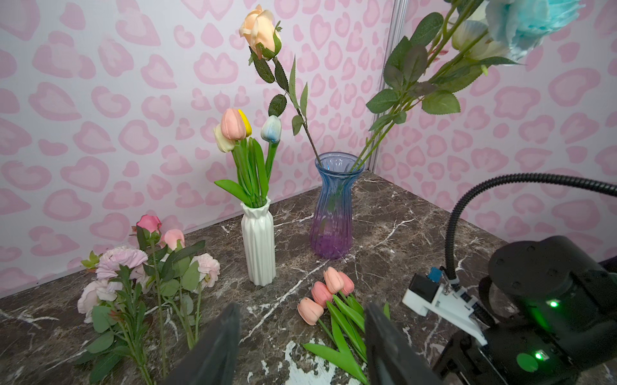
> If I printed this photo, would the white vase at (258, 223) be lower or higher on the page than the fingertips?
higher
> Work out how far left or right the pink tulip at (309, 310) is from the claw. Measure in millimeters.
right by 14 millimeters
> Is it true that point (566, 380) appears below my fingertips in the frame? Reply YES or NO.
YES
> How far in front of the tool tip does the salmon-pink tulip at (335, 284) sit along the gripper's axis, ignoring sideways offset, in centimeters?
22.6 centimeters
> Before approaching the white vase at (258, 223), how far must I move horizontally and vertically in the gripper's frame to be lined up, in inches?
left by 3.0 inches and down by 5.2 inches
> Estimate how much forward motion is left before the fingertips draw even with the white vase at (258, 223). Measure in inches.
10.0 inches
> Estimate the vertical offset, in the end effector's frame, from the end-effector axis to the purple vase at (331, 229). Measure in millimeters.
down by 198 millimeters
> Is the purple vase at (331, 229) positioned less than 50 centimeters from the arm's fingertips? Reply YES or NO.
YES
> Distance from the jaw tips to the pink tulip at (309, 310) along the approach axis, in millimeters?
189 millimeters
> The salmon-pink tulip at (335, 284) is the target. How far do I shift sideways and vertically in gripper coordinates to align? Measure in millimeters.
right by 63 millimeters and down by 240 millimeters
